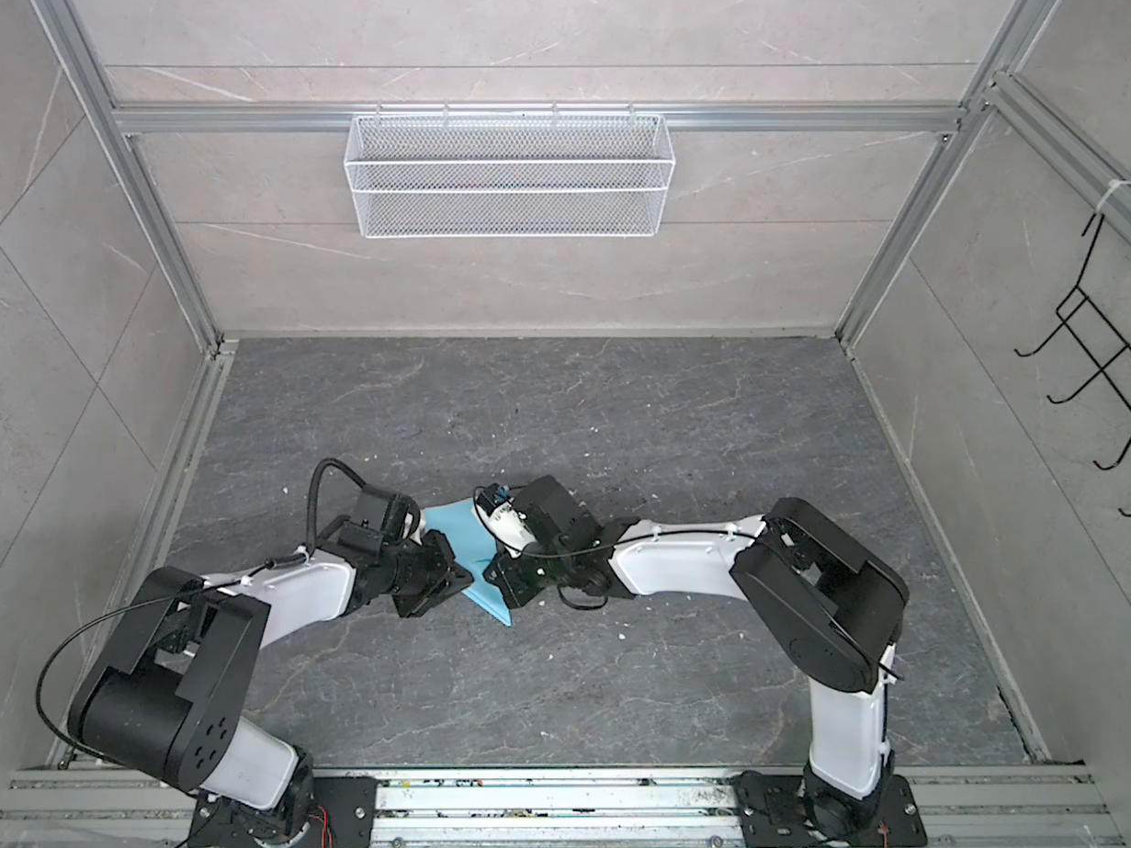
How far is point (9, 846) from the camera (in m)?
0.732
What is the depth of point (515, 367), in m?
1.190
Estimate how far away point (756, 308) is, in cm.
123.6
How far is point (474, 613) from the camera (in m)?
0.900
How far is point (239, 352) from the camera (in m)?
1.221
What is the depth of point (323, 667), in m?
0.855
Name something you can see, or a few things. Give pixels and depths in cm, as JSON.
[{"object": "aluminium mounting rail", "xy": [68, 816], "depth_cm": 75.9}]
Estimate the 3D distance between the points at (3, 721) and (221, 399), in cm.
53.8
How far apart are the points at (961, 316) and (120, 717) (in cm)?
114.1
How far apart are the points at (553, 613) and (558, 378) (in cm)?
42.5
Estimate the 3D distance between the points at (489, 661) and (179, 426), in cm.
69.1
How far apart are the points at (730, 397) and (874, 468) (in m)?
0.242
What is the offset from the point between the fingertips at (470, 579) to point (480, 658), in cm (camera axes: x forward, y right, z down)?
-4.4, 1.5, 8.9
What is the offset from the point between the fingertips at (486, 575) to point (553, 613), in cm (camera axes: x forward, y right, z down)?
-3.0, 9.1, 4.2
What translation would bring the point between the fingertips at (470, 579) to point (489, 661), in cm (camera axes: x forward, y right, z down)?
-4.7, 2.6, 9.2
